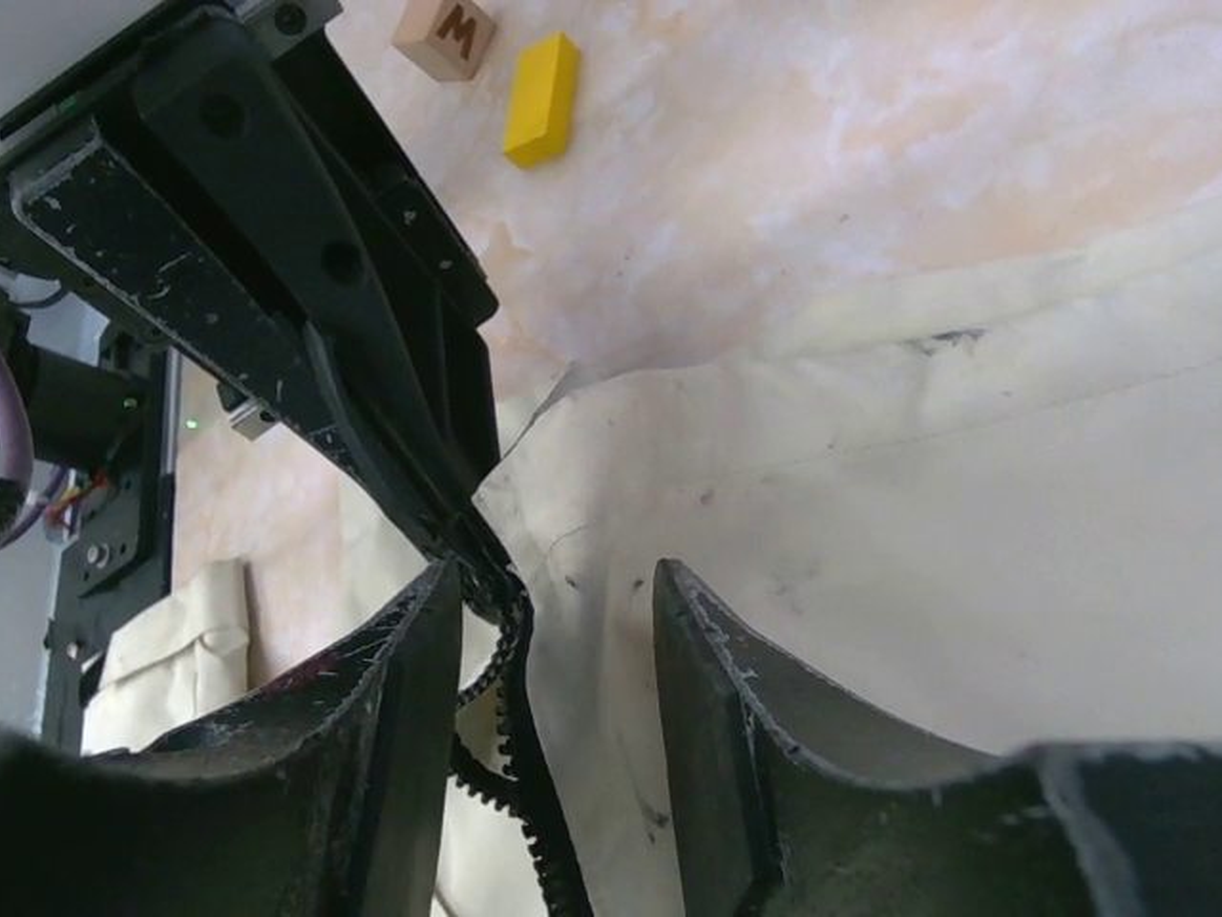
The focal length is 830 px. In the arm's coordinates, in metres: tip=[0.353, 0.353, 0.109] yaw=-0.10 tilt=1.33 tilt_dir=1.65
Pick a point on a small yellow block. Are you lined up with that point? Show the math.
Small yellow block: pixel (548, 62)
Where the gripper would land if lowered vertically: (762, 650)
Offset right in the image ≈ -0.064 m
Offset up in the image ≈ 0.240 m
Image right, in the arm's axes = (cos(yaw), sin(yaw)) = (cos(-0.10), sin(-0.10)) = (0.995, -0.100)
Image up, in the arm's axes = (-sin(yaw), cos(yaw)) = (0.100, 0.995)
Move = offset right × image right + offset up × image up = -0.064 × (0.995, -0.100) + 0.240 × (0.100, 0.995) = (-0.040, 0.245) m
New position = tip + move = (0.353, 0.353) + (-0.040, 0.245) = (0.313, 0.598) m
Length of the move = √((-0.040)² + 0.245²) = 0.248 m
Lined up (within 0.02 m)? 0.248 ≥ 0.02, so no
